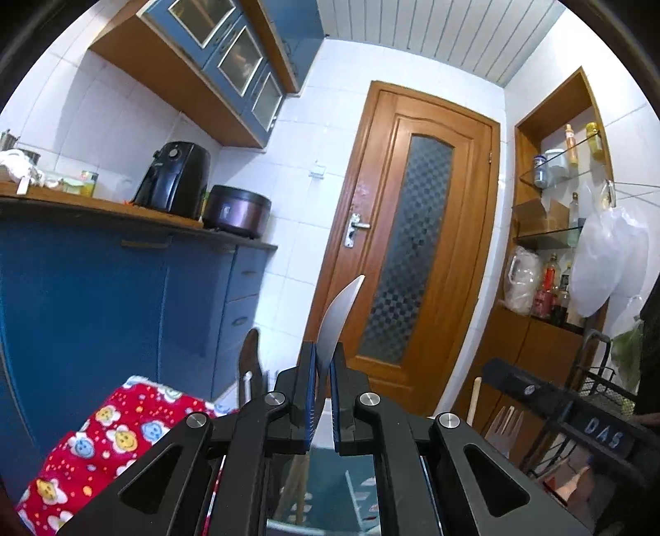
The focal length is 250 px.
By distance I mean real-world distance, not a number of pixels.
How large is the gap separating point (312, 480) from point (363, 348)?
1.25 m

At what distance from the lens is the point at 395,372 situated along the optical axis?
4.303 feet

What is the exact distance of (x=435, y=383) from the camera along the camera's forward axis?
1280 millimetres

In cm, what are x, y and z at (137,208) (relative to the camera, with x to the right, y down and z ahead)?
(-38.0, -15.0, 39.7)

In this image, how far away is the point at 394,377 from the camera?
1314 millimetres

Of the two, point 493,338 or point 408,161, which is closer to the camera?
point 493,338

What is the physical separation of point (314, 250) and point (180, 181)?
773 mm

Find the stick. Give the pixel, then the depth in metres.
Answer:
[474,398], 0.151 metres

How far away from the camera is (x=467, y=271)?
1.23 metres

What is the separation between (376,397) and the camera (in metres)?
0.08

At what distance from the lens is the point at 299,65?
107.6 cm

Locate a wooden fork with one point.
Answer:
[504, 427]

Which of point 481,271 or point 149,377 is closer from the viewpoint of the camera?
point 149,377

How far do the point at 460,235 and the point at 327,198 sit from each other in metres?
0.74

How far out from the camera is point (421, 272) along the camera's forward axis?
127.1 cm

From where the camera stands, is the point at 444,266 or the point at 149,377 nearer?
the point at 149,377

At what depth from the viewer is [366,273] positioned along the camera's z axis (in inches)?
51.17

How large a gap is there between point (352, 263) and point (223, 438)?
125.9 centimetres

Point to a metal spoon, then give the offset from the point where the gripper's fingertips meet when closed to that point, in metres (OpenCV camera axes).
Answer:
(336, 316), offset (0.006, -0.019, -0.013)

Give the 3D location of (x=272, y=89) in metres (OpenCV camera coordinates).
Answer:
(-0.284, -1.054, 1.080)
